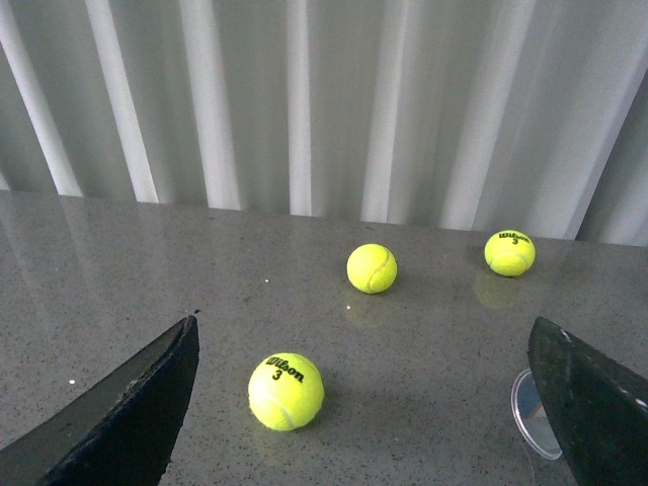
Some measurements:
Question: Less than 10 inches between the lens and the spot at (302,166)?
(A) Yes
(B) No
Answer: (B)

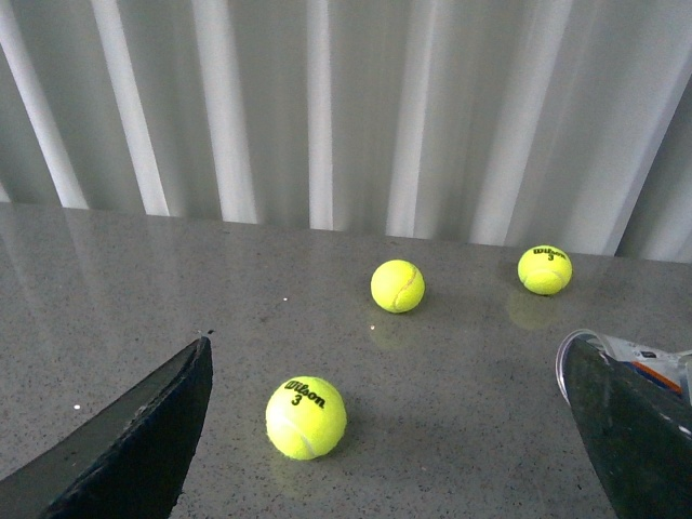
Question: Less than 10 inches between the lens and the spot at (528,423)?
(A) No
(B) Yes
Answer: (A)

